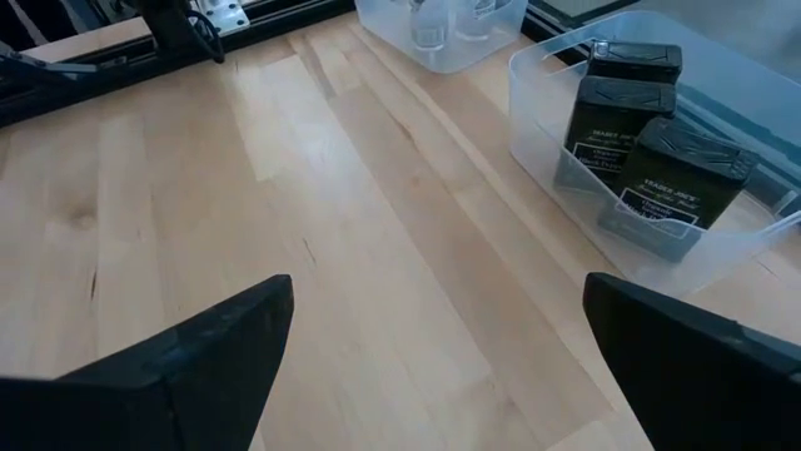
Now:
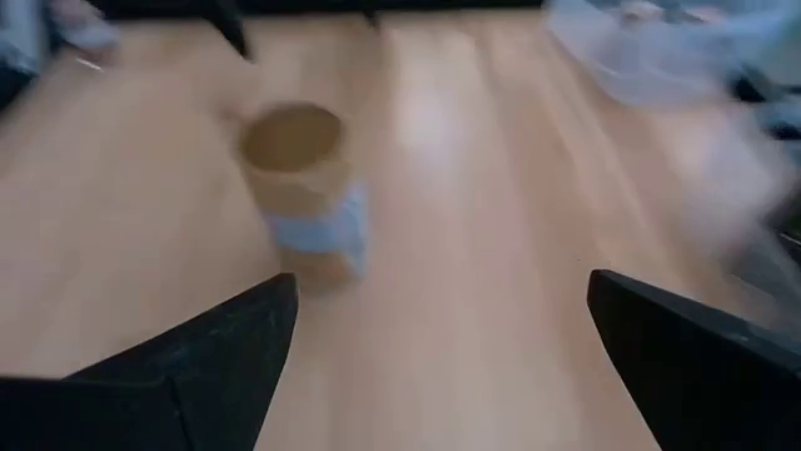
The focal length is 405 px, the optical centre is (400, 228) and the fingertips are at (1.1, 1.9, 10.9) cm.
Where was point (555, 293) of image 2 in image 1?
[439, 264]
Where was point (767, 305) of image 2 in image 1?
[591, 201]
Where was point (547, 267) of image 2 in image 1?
[426, 244]
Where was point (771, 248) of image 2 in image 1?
[575, 158]
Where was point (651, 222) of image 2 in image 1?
[500, 174]
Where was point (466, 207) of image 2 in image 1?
[337, 215]
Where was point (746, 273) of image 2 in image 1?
[565, 181]
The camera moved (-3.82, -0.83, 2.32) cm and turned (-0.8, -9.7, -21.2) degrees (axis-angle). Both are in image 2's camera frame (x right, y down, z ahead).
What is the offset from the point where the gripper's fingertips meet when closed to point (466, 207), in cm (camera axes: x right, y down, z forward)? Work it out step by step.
Same point in image 1: (337, 215)
Lens distortion: small
With the camera's turn undone = (337, 215) rotated by (0.8, 9.7, 21.2) degrees = (414, 200)
Parallax in x = 414 - 466 = -52 px
Pixels from centre = 414 - 400 = 14 px
Depth = (focal length × move right - pixels from centre × move ahead) / parallax = (405 × (-3.82) - 14 × 2.32) / (-52) = (-1547.1 - 32.48) / (-52) = -1579.58 / (-52) = 30.4 cm
Right of the camera = (x - centre x) × depth / focal length = (466 - 400) × 30.4 / 405 = 5.0 cm
Down from the camera = (y - centre y) × depth / focal length = (207 - 228) × 30.4 / 405 = -1.6 cm
From the fingertips = (right, down, depth) - fingertips = (5.0, -1.6, 30.4) - (1.1, 1.9, 10.9) = (3.9, -3.5, 19.5) cm
Would closing now pinch that exact spot? no
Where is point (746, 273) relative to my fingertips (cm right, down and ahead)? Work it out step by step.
Same point in image 1: (565, 181)
Lens distortion: small
With the camera's turn undone = (565, 181) rotated by (0.8, 9.7, 21.2) degrees = (658, 253)
Parallax in x = 658 - 746 = -88 px
Pixels from centre = 658 - 400 = 258 px
Depth = (focal length × move right - pixels from centre × move ahead) / parallax = (405 × (-3.82) - 258 × 2.32) / (-88) = (-1547.1 - 598.56) / (-88) = -2145.66 / (-88) = 24.4 cm
Right of the camera ≈ 21.1 cm
Down from the camera ≈ 2.8 cm
From the fingertips = (right, down, depth) - fingertips = (21.1, 2.8, 24.4) - (1.1, 1.9, 10.9) = (20.0, 0.9, 13.5) cm
Would closing now pinch that exact spot? no
